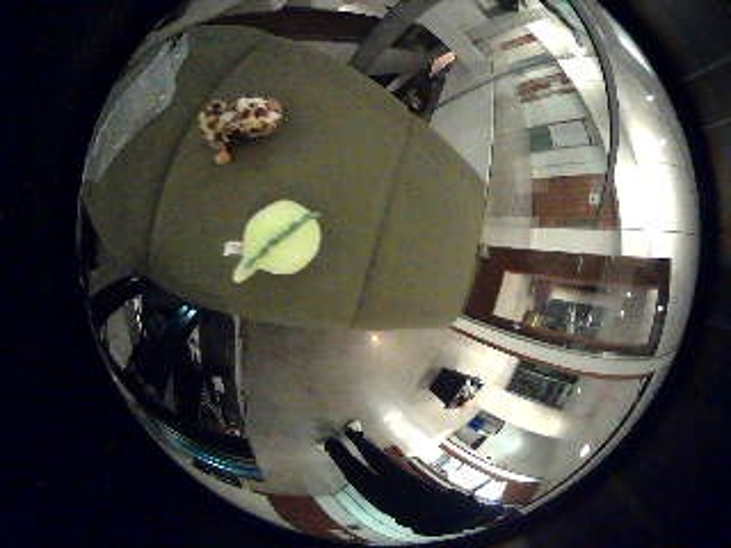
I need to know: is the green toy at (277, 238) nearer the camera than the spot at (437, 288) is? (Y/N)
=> Y
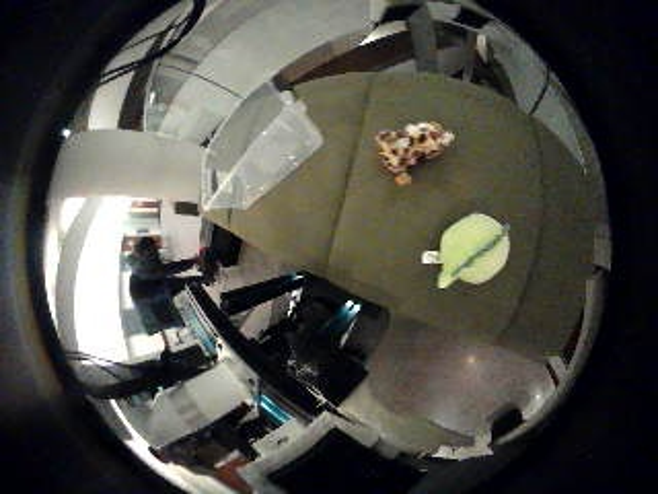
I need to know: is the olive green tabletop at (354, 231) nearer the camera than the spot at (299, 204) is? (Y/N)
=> Y
